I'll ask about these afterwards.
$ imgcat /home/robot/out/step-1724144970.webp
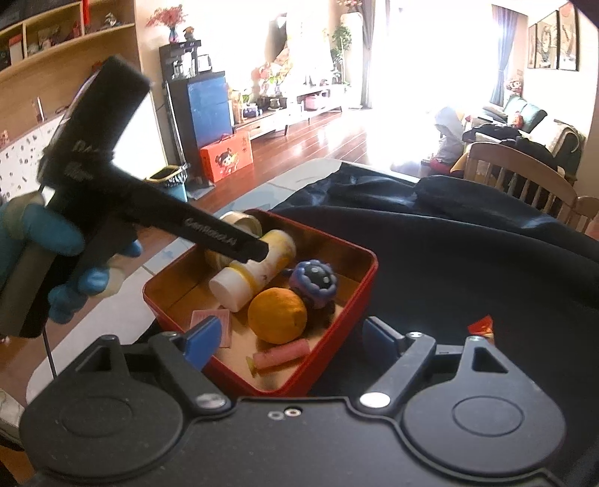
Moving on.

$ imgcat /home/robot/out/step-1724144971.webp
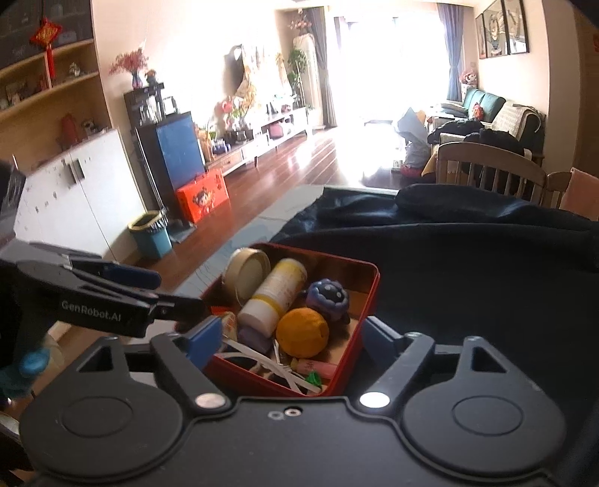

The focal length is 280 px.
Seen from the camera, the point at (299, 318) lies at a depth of 0.278 m.
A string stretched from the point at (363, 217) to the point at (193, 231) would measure 1.881 m.
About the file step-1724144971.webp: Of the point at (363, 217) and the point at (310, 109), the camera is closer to the point at (363, 217).
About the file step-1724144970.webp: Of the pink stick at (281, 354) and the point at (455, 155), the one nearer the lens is the pink stick at (281, 354).
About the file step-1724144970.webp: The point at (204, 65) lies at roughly 1.865 m from the camera.
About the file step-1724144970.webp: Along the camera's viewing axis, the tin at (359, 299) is 0.261 m out.
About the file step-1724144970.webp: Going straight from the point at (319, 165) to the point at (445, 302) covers 0.413 m.
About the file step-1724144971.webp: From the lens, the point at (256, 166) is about 3.258 m away.
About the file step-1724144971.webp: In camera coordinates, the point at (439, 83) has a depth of 3.438 m.
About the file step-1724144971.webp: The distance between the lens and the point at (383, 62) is 3.620 m.
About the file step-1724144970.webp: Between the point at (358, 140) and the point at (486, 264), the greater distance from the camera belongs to the point at (358, 140).
